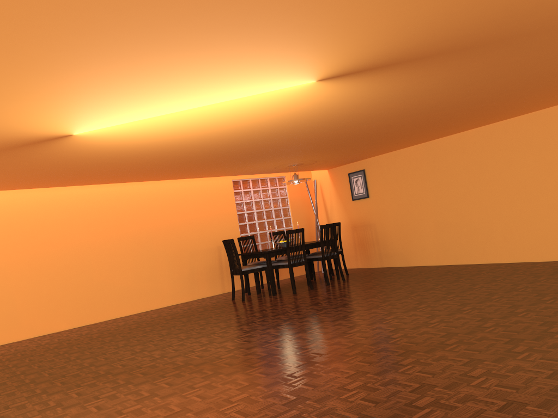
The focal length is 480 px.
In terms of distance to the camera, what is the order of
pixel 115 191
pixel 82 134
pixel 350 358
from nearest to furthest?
1. pixel 350 358
2. pixel 82 134
3. pixel 115 191

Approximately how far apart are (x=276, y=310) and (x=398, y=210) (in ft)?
9.82

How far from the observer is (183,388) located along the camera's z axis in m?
2.80

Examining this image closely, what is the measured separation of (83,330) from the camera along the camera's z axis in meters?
5.71

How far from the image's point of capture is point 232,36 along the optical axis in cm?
216

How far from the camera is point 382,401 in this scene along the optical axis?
215cm

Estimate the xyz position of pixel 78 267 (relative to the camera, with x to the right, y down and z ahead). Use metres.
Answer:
(-2.54, 0.74, 6.12)

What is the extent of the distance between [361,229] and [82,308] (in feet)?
14.0

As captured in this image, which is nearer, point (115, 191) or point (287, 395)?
point (287, 395)

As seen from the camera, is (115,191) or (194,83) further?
(115,191)

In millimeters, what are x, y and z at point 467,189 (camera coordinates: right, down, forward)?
(2437, -250, 6256)

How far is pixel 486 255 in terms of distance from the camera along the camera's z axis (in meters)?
6.13

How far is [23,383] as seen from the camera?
11.5ft

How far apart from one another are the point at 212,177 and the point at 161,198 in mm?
903

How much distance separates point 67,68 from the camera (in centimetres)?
224

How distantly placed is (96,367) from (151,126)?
6.14 ft

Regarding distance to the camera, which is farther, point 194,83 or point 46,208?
point 46,208

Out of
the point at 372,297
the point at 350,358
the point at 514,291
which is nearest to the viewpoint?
the point at 350,358

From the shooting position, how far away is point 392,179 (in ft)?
23.7

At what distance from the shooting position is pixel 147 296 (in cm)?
659

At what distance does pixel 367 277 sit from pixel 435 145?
6.63 ft

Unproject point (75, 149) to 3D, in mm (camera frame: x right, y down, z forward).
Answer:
(-1648, -479, 3913)

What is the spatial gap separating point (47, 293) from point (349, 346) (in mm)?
4247
